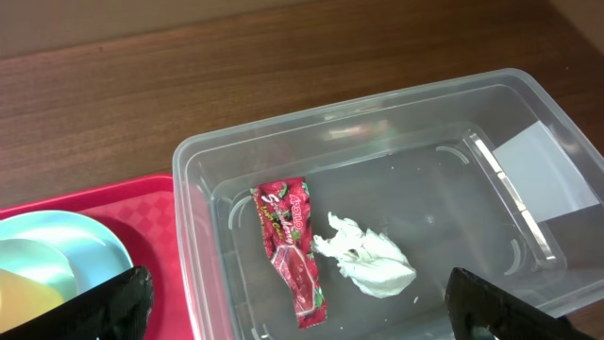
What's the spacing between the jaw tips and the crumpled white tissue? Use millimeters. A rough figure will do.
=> 184 millimetres
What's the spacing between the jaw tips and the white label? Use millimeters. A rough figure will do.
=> 289 millimetres
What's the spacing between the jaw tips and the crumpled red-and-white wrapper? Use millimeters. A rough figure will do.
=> 189 millimetres
